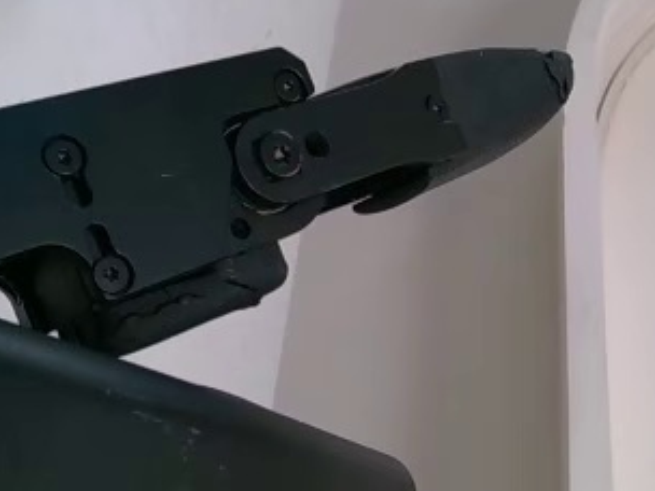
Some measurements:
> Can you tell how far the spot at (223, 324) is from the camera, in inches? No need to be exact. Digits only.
25
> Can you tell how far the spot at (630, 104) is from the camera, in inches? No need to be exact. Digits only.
47
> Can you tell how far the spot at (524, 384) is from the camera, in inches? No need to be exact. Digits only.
41
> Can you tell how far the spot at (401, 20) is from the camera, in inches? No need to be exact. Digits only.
51
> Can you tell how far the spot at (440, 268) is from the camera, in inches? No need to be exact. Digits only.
45
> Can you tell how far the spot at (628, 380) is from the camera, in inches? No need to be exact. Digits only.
39
